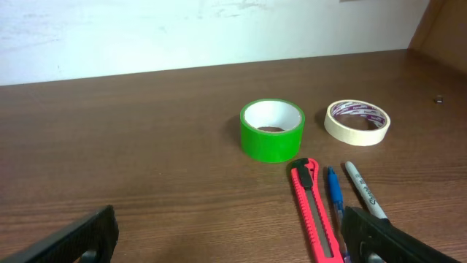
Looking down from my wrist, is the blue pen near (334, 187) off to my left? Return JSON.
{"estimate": false}
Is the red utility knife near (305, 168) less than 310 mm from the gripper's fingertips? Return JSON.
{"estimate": true}
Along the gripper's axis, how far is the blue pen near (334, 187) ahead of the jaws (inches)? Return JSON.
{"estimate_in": 6.0}
